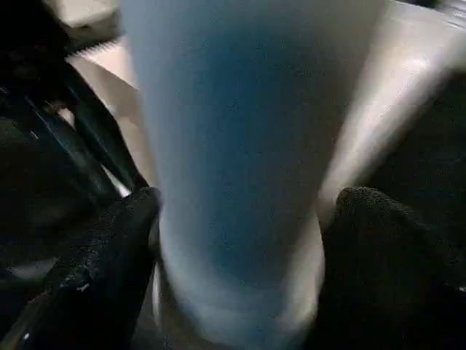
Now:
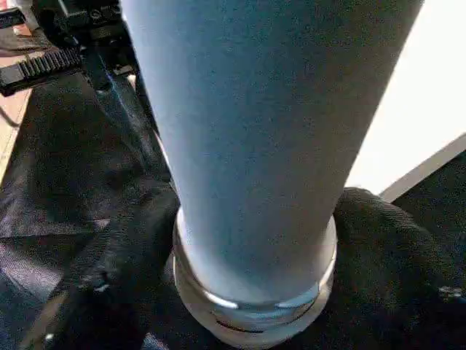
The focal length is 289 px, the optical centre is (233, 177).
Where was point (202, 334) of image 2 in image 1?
out of view
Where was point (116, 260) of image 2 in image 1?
on the gripper
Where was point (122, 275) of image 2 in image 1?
on the gripper
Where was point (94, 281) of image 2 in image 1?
on the gripper
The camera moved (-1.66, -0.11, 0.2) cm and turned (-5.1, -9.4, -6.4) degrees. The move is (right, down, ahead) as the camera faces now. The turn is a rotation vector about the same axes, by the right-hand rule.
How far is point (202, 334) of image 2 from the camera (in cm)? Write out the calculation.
Match in image 1: out of view, so can't triangulate
Depth by eye ≈ 12.7 cm
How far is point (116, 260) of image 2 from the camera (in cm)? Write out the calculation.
Match in image 1: it moves with the camera, so can't triangulate
Depth by eye ≈ 6.6 cm
